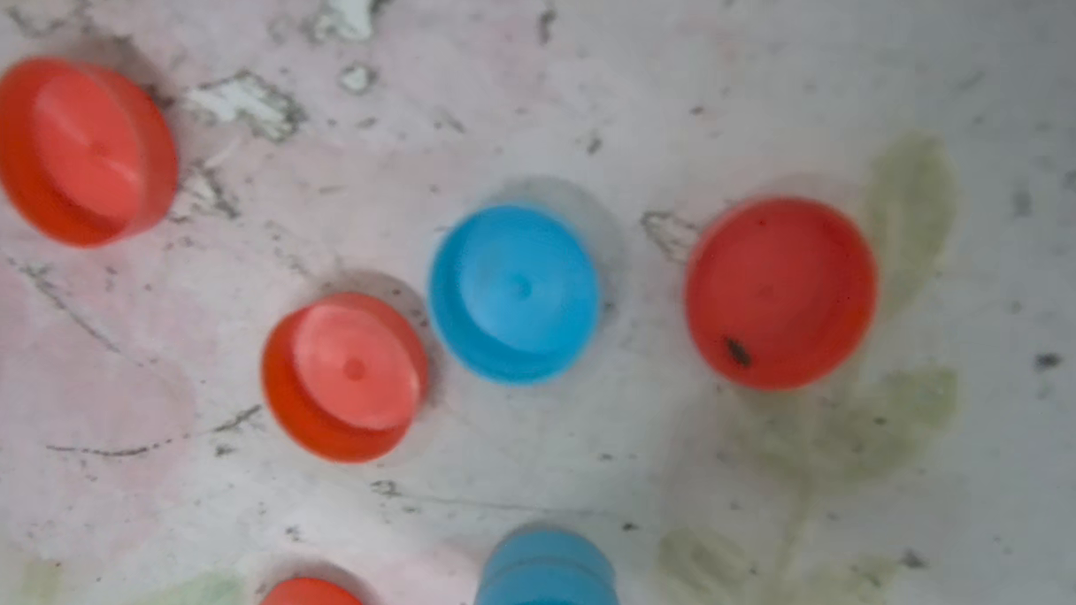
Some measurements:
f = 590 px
Were the photo printed and hung upside down on a wall, which of the blue stamp or the loose blue cap seen at <514, 291> would be seen nearer the ceiling?
the blue stamp
With image rows numbered from the top starting at zero, is the row number of the loose blue cap seen at <514, 291> smaller than that of the blue stamp?
yes
